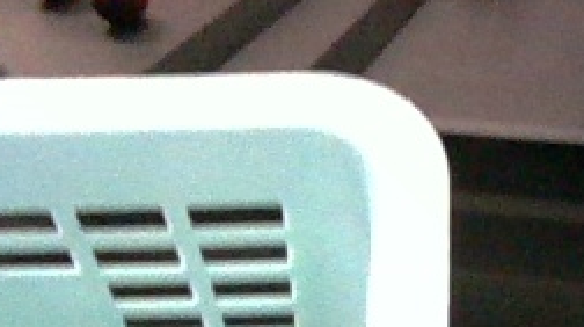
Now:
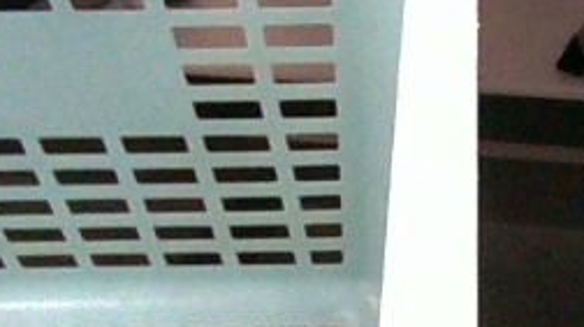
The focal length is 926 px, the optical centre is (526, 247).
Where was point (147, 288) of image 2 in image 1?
out of view
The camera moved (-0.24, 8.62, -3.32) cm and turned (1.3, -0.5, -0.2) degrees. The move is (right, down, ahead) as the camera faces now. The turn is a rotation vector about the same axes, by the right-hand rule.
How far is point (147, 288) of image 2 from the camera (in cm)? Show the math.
In image 1: out of view, so can't triangulate
Estimated depth ≈ 37.0 cm
